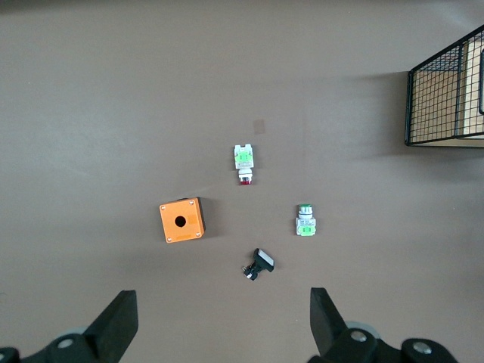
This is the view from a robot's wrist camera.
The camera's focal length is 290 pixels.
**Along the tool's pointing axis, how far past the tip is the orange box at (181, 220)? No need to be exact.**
0.41 m

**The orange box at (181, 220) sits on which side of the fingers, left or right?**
left

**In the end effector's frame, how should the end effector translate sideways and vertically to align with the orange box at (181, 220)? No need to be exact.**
left: 0.11 m, down: 0.04 m

